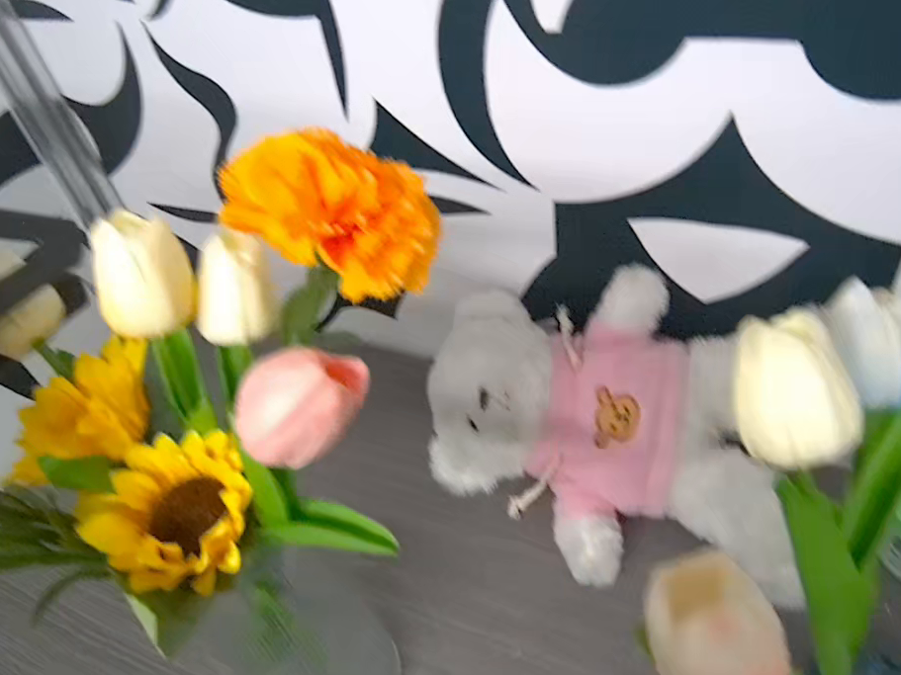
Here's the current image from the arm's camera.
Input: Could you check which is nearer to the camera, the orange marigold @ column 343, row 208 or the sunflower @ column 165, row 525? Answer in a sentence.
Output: The orange marigold is closest.
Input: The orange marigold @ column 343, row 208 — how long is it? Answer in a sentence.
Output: It measures roughly 2.8 inches.
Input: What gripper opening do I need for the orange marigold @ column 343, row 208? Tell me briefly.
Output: 1.7 inches wide.
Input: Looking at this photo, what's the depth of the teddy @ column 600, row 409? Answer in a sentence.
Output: That's 18.5 inches.
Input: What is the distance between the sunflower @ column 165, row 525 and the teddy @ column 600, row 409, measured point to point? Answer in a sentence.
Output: I get 11.6 inches.
